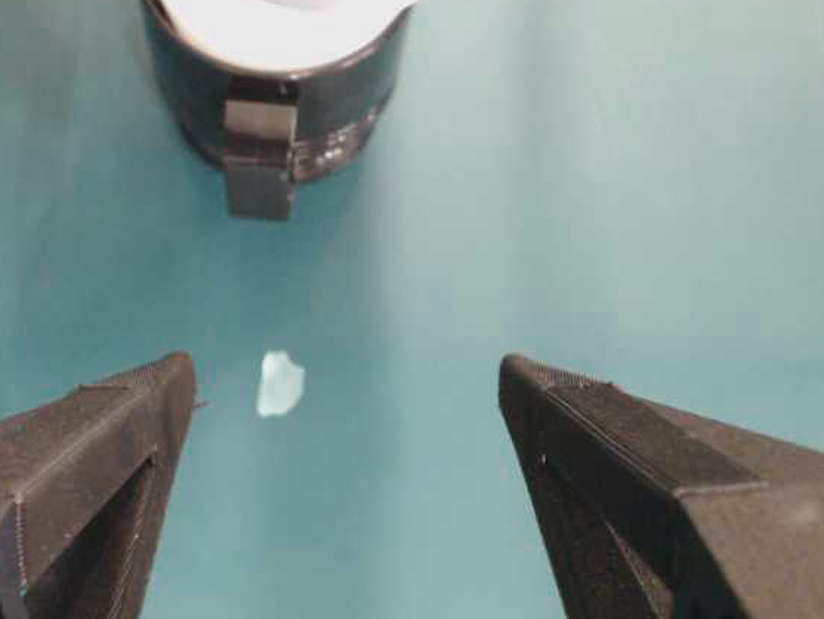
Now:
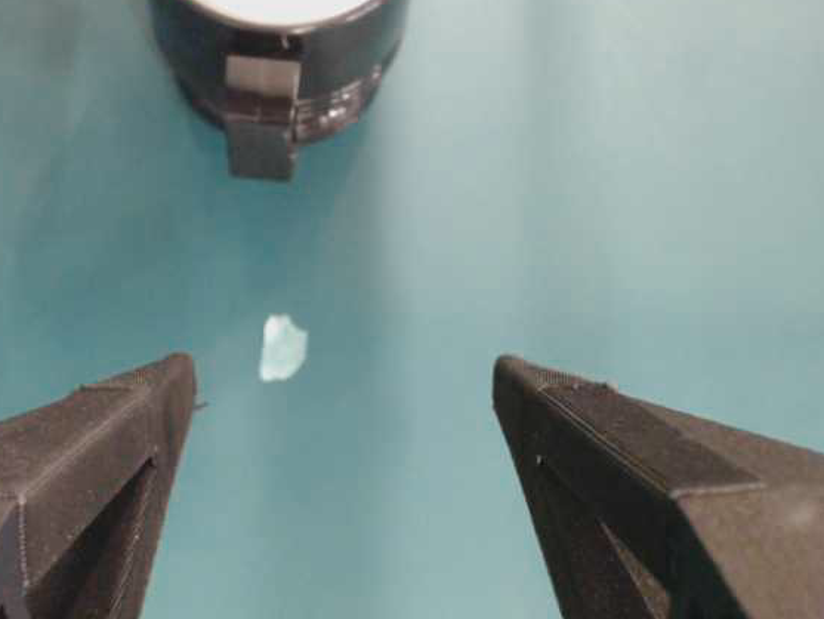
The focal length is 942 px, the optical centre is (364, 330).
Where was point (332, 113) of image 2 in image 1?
[328, 154]
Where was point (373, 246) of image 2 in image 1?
[368, 283]
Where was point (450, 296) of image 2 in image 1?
[443, 332]
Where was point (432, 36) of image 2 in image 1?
[425, 79]
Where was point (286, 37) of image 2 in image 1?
[283, 83]
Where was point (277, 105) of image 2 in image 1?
[274, 148]
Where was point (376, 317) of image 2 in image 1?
[371, 353]
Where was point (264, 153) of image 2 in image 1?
[262, 194]
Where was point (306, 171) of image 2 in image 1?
[304, 210]
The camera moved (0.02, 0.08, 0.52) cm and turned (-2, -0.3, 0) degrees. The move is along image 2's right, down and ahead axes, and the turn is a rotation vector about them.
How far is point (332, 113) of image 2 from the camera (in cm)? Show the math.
Match in image 1: (328, 154)
Lens distortion: small
Without the rotation = (328, 154) rotated by (2, 0.3, 0) degrees = (333, 120)
Parallax in y = 120 - 113 = 7 px, too small to triangulate
Estimated depth: about 25.1 cm
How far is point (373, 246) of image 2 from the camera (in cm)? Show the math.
Match in image 1: (368, 283)
Lens distortion: small
Without the rotation = (368, 283) rotated by (2, 0.3, 0) degrees = (373, 250)
Parallax in y = 250 - 246 = 4 px, too small to triangulate
Estimated depth: about 26.1 cm
